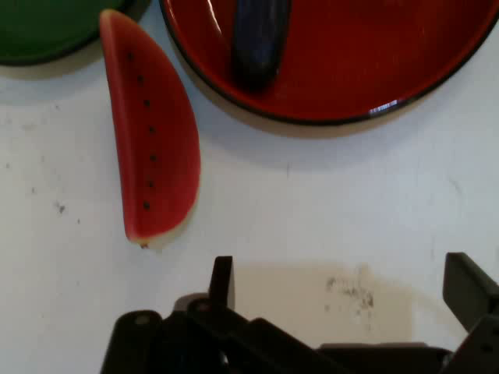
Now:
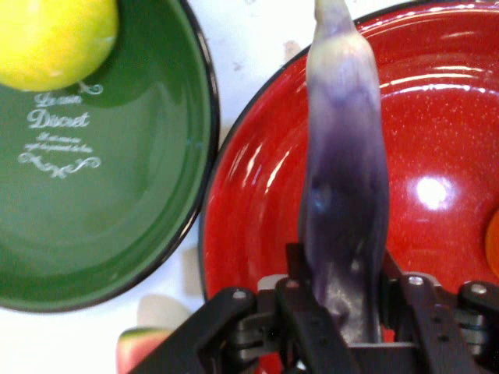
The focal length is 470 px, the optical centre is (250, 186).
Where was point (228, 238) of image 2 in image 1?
out of view
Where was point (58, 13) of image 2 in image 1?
out of view
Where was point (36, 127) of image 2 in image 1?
out of view
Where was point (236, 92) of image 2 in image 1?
out of view
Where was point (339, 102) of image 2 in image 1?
out of view
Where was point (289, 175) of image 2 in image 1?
out of view
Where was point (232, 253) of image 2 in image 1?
out of view
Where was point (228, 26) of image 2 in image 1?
out of view
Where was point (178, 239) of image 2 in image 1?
out of view
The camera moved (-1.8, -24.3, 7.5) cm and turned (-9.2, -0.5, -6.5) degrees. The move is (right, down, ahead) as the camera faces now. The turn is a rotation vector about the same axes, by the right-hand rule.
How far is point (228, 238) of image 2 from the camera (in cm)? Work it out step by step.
In image 1: out of view, so can't triangulate
Estimated depth ≈ 25.7 cm
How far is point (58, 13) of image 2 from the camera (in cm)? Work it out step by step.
In image 1: out of view, so can't triangulate
Estimated depth ≈ 22.1 cm
